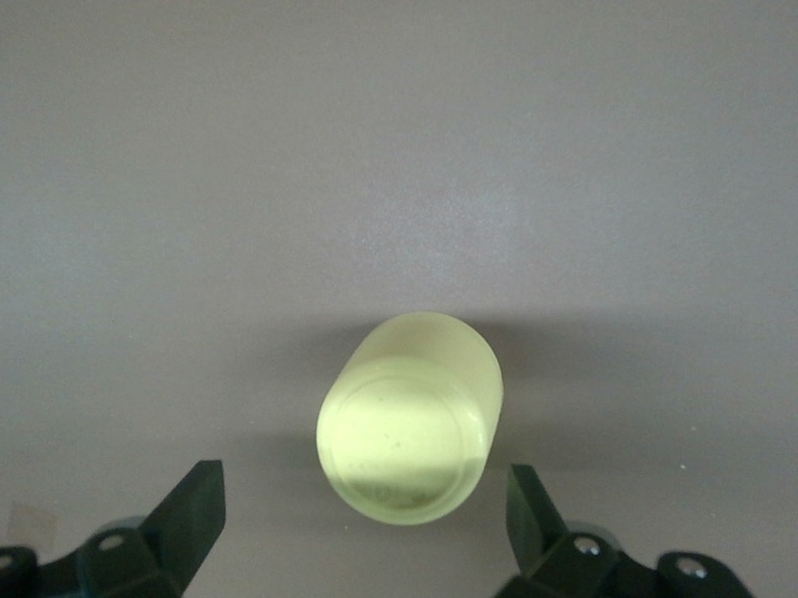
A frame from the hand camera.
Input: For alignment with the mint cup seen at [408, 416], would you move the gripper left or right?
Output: right
